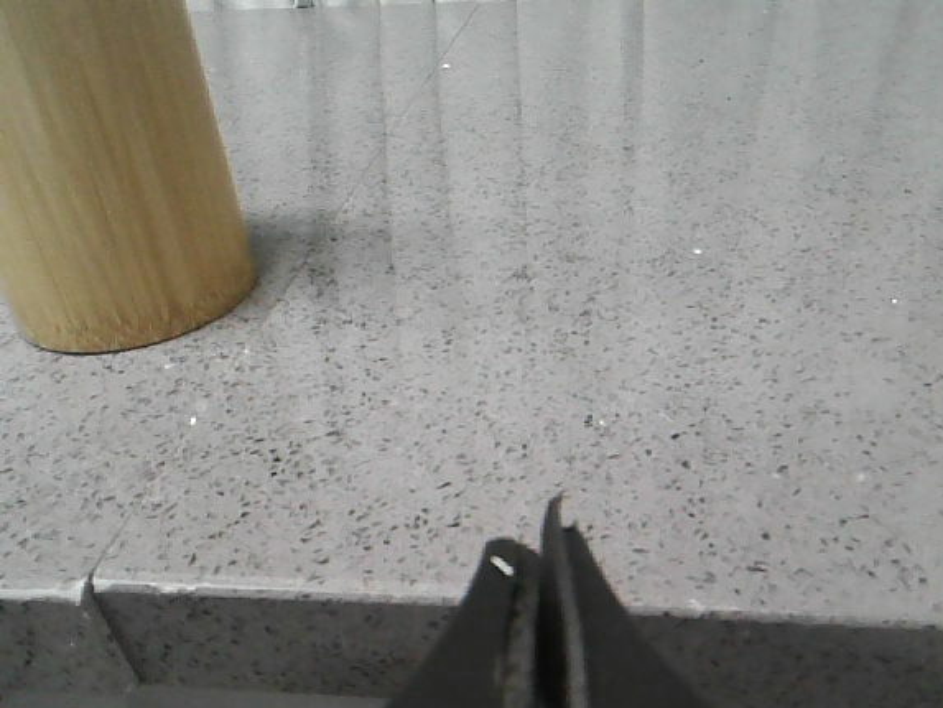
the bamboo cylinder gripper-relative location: 5in to the left; 1in up; 6in forward
